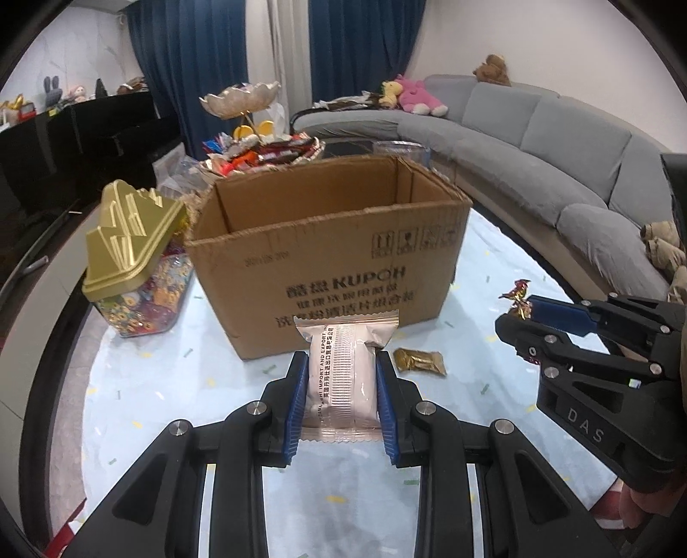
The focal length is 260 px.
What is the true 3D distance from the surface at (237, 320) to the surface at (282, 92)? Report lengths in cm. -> 255.9 centimetres
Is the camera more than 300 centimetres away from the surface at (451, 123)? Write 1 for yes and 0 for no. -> 0
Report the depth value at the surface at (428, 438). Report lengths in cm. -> Maybe 6.5 centimetres.
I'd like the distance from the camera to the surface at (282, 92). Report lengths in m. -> About 1.900 metres.
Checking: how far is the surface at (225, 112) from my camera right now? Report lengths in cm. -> The camera is 44.6 centimetres from the surface at (225, 112).
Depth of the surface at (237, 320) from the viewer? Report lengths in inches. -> Roughly 8.6 inches from the viewpoint.
